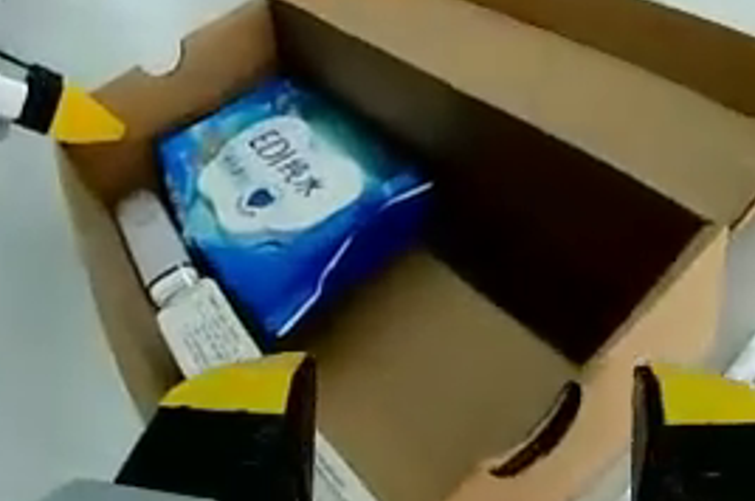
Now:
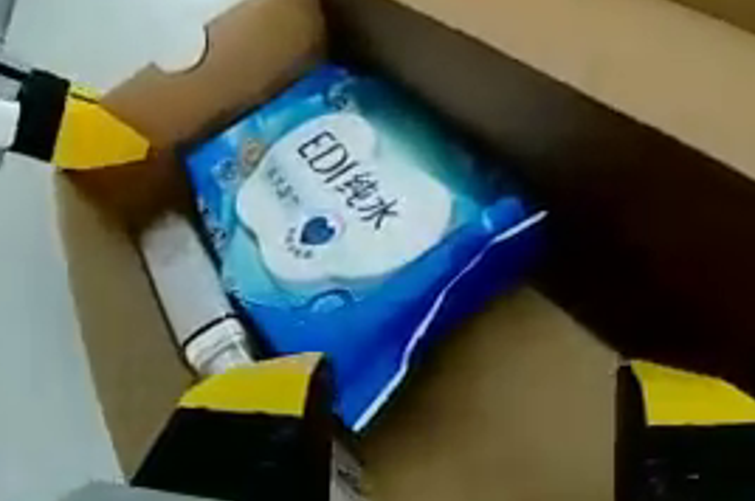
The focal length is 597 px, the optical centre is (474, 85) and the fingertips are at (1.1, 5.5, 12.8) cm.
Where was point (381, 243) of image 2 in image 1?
[309, 206]
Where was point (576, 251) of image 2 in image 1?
[456, 213]
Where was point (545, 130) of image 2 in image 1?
[445, 128]
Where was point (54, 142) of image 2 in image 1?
[52, 120]
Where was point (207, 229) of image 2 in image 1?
[172, 201]
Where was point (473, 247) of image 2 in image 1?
[374, 206]
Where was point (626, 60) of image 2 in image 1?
[518, 79]
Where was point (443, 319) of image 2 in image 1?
[350, 258]
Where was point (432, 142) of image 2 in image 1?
[355, 137]
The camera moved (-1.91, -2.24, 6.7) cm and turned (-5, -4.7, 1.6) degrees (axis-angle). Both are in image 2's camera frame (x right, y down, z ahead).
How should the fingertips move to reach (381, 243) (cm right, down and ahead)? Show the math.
Same point in image 1: (309, 206)
Lens distortion: small
With the camera's turn undone = (309, 206) rotated by (5, 4.7, -1.6) degrees = (365, 155)
Shift in y = 155 − 243 = -88 px
Pixels from centre = 155 − 85 = 70 px
Depth = (focal length × move down − pixels from centre × move ahead) / shift = (597 × (-2.24) − 70 × 6.7) / (-88) = (-1337.28 − 469) / (-88) = -1806.28 / (-88) = 20.5 cm
Right of the camera ≈ -3.3 cm
Down from the camera ≈ 5.6 cm
From the fingertips = (right, down, depth) − fingertips = (-3.3, 5.6, 20.5) − (1.1, 5.5, 12.8) = (-4.4, 0.1, 7.7) cm
Would the fingertips close on that exact spot? no
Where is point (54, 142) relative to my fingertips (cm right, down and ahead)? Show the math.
Same point in image 1: (52, 120)
Lens distortion: too large to triangulate
Depth ≈ 20.5 cm
Right of the camera ≈ -17.6 cm
Down from the camera ≈ 2.4 cm
From the fingertips = (right, down, depth) − fingertips = (-17.6, 2.4, 20.5) − (1.1, 5.5, 12.8) = (-18.7, -3.1, 7.7) cm
Would the fingertips close on that exact spot? no
